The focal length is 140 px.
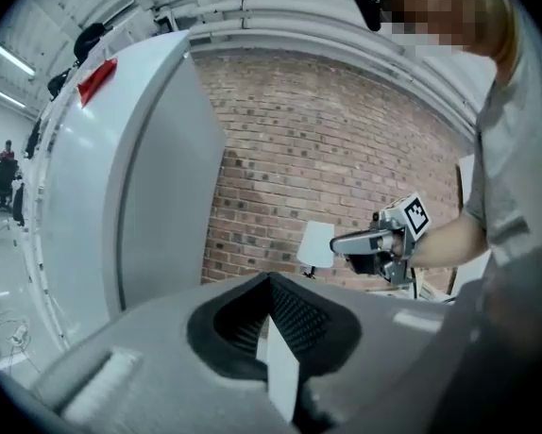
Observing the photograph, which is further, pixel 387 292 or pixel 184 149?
pixel 387 292

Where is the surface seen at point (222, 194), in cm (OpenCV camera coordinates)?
(-27.1, -12.2, 76.2)

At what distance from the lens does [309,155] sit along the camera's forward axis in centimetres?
75.9

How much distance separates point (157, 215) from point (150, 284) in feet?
0.647

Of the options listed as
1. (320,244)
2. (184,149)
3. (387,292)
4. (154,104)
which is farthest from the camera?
(387,292)

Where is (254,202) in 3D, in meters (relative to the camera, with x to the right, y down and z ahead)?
(-0.090, -0.079, 0.763)

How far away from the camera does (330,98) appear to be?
75.6 cm

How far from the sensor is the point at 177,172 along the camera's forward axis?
36.5cm

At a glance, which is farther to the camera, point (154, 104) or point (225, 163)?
point (225, 163)

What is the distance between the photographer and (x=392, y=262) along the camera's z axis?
208mm

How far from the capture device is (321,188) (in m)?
0.760

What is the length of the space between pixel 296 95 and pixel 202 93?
2.304 ft

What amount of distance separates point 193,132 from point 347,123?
0.918m

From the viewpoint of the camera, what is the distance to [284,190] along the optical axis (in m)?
0.762

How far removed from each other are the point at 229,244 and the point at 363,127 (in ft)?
3.723

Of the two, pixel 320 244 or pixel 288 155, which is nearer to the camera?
pixel 320 244

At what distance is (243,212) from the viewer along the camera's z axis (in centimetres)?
76.3

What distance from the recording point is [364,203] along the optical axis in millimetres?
760

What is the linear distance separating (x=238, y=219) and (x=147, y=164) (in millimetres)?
540

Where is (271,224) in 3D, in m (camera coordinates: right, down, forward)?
(0.003, 0.038, 0.763)

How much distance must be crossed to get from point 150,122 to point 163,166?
0.117m

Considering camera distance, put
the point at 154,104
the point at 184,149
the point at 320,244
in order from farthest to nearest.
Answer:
the point at 320,244 → the point at 184,149 → the point at 154,104

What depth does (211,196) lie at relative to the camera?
0.667 m
